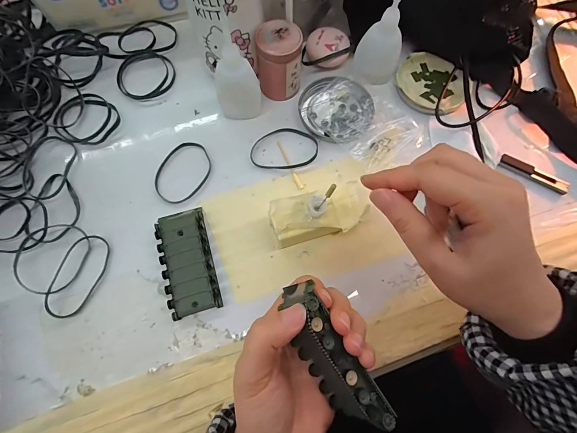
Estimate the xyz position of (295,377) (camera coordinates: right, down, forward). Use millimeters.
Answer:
(5, 111, 220)

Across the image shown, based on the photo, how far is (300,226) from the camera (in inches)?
10.73

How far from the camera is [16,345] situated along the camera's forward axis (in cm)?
27.4

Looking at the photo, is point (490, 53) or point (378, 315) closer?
point (378, 315)

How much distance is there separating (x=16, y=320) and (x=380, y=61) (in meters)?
0.423

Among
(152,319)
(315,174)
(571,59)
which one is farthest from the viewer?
(571,59)

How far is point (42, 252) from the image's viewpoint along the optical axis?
292 millimetres

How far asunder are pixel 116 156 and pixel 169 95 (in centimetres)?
9.0

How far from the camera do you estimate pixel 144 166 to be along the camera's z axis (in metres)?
0.323

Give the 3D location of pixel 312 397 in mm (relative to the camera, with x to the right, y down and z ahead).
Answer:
(16, 123, 216)

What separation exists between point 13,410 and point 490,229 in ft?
1.224

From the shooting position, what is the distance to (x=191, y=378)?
26.3 centimetres

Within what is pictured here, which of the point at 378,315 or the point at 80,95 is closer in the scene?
the point at 378,315

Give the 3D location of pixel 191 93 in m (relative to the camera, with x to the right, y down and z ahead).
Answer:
(-0.108, -0.138, 0.356)

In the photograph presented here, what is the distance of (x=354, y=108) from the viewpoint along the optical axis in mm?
347

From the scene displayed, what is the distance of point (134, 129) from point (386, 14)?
27.6cm

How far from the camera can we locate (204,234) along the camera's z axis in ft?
0.953

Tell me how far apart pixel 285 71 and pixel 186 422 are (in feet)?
1.060

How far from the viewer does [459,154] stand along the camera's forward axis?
19.7 cm

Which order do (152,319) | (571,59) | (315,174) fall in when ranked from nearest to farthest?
(152,319) → (315,174) → (571,59)

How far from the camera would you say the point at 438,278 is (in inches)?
7.87

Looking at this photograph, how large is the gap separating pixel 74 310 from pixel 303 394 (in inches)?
8.35

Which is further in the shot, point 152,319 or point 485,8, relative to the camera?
point 485,8
